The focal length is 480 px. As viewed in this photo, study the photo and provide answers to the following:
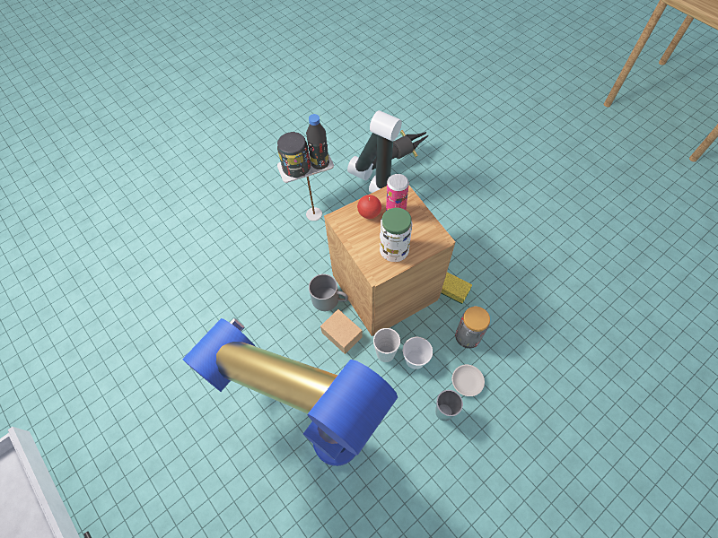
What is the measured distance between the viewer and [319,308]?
1.494 metres

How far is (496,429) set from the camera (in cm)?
132.3

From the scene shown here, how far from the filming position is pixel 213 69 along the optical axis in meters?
2.077

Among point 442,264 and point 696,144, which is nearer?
point 442,264

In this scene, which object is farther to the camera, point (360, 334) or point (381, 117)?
point (360, 334)

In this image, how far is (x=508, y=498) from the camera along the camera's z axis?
1239 mm

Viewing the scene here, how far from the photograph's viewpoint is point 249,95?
6.539 feet

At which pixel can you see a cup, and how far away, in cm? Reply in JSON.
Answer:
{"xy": [448, 404], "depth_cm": 134.8}

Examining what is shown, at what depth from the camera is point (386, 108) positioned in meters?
1.939

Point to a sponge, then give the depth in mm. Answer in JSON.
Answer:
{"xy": [455, 288], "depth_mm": 1496}

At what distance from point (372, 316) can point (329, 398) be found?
2.073 ft

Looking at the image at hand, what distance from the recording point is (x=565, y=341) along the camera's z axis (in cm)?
144.3

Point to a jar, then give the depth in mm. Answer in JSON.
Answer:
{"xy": [293, 154], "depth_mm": 1350}

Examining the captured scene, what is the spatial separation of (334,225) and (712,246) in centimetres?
128.7

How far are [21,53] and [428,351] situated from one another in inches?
88.63

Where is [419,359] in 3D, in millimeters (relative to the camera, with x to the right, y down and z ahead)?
(180, 269, 1422)

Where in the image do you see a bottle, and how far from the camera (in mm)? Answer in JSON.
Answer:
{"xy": [317, 143], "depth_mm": 1354}

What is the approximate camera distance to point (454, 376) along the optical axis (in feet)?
4.545

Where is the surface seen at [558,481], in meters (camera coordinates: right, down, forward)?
(0.526, 0.559, 1.257)

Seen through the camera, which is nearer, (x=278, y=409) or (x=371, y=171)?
(x=278, y=409)

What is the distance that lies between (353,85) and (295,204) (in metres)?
0.649
